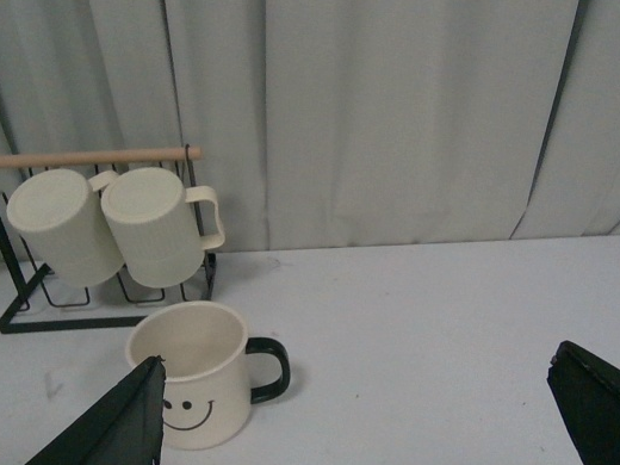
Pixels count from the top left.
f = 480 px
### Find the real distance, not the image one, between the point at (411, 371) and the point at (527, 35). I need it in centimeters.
Around 36.3 cm.

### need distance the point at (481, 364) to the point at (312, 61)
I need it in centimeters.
~34.6 cm

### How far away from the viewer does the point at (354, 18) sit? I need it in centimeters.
48.1 cm, roughly.

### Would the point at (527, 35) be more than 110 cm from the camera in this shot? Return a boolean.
False

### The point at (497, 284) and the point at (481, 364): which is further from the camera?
The more distant is the point at (497, 284).

